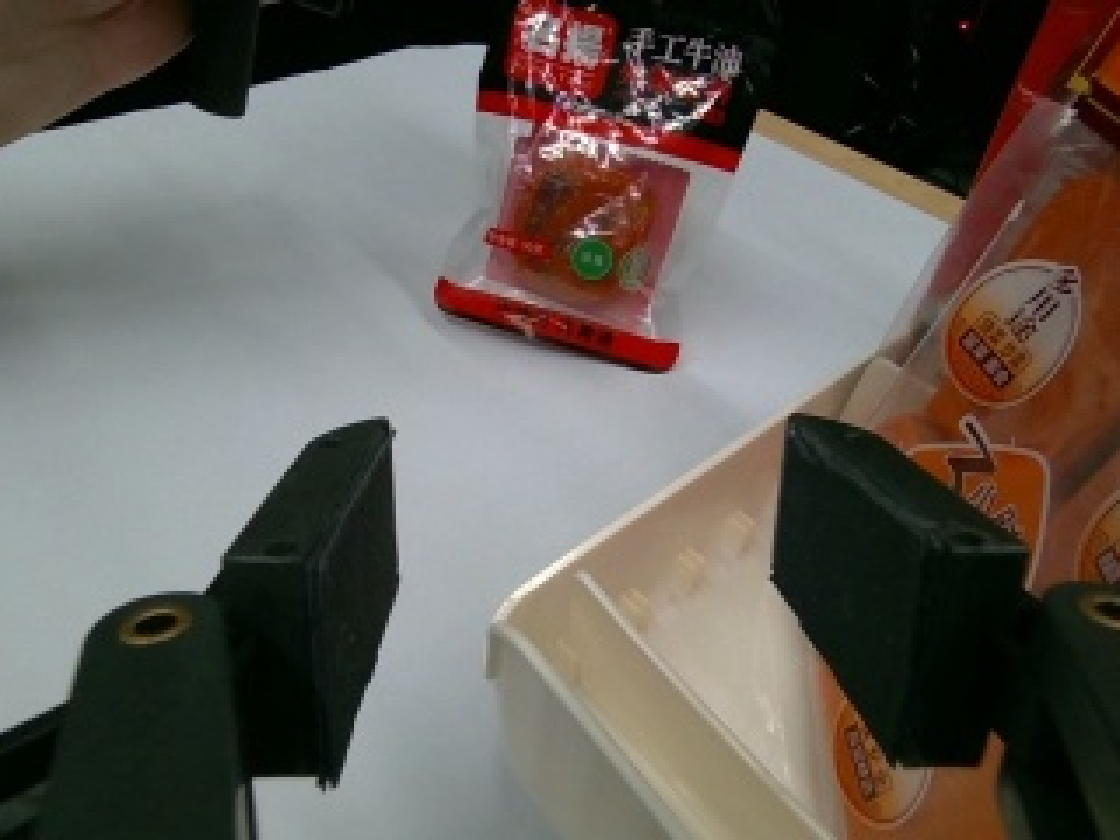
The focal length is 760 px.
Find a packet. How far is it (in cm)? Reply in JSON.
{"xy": [621, 82], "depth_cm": 31.1}
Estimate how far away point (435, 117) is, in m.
0.516
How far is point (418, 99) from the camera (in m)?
0.537
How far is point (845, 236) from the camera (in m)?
0.422
